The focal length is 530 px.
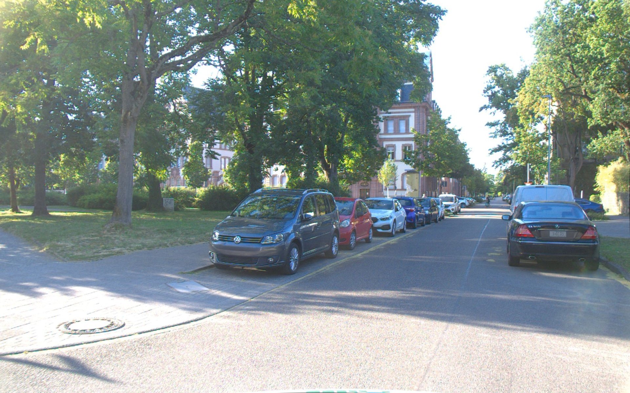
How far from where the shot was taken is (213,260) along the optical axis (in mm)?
10239

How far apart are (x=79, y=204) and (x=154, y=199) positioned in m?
14.4

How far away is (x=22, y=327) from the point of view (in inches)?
254

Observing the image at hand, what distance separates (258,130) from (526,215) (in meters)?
25.0

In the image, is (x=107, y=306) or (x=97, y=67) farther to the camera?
(x=97, y=67)

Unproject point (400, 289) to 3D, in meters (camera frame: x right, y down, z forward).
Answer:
(1.35, 1.53, 8.89)

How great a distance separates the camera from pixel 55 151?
25.4 m

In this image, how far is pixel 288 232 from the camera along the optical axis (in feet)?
34.4

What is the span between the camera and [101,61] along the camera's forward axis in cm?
1643

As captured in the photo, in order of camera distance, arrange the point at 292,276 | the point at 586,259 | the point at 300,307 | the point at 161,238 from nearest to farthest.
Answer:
1. the point at 300,307
2. the point at 292,276
3. the point at 586,259
4. the point at 161,238

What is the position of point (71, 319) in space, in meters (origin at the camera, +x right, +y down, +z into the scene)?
(-3.20, 1.55, 6.83)

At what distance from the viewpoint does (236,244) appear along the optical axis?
33.2ft

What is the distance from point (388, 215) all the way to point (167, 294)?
515 inches

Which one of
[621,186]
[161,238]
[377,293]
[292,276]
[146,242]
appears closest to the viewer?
[377,293]

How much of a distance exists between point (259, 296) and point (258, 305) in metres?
0.63

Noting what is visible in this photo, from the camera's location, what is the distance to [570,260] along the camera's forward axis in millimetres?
11341

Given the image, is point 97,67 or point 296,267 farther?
point 97,67

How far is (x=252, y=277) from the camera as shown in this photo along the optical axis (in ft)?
33.9

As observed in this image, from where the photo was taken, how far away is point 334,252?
43.0 ft

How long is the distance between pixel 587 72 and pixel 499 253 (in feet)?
161

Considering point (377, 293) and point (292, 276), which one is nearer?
point (377, 293)

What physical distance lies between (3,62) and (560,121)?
7079 centimetres

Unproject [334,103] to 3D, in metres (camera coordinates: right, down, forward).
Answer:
(0.72, -4.22, 26.22)
